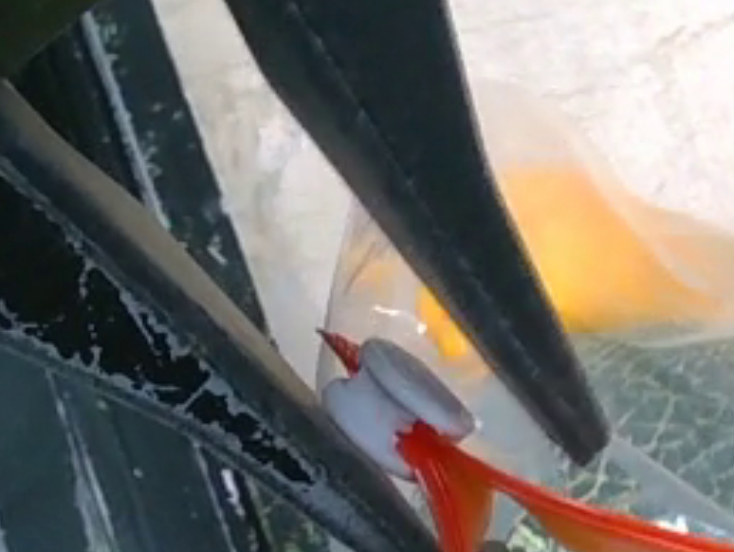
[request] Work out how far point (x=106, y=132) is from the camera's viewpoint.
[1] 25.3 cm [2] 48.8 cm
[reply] 2
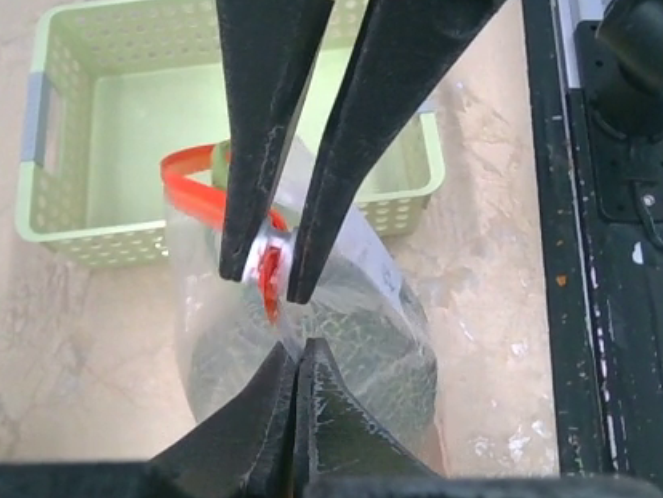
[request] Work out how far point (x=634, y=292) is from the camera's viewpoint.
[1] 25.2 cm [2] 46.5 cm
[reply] 2
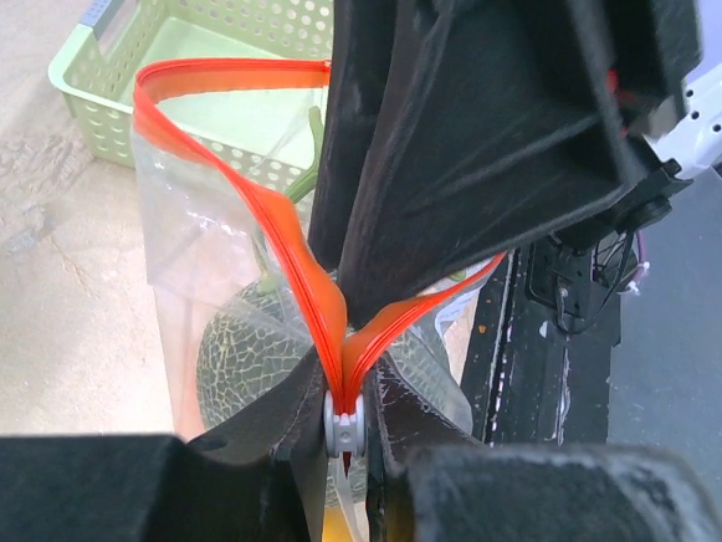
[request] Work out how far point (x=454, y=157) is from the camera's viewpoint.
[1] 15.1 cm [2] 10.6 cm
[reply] 2
